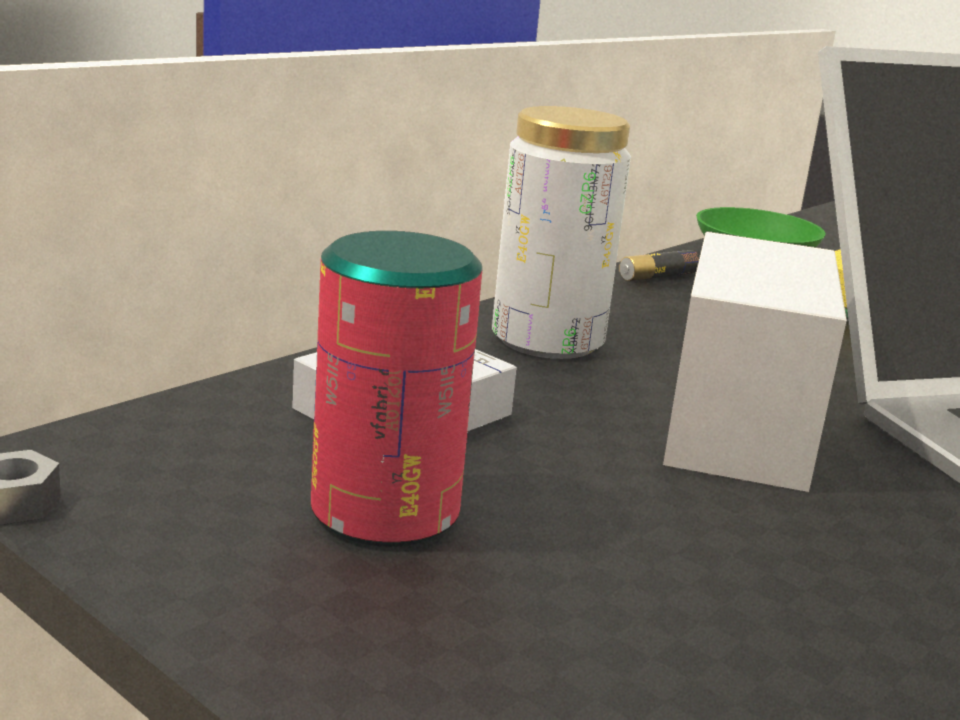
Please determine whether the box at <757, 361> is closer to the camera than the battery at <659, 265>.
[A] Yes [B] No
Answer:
A
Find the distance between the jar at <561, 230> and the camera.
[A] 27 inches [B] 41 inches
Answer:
A
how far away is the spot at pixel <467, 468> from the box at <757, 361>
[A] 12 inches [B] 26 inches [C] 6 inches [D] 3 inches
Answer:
C
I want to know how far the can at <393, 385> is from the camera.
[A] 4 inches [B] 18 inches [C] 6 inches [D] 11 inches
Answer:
B
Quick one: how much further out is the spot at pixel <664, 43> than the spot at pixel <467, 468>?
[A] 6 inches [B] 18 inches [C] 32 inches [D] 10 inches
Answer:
C
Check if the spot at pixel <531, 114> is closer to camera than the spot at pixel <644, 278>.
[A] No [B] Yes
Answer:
B
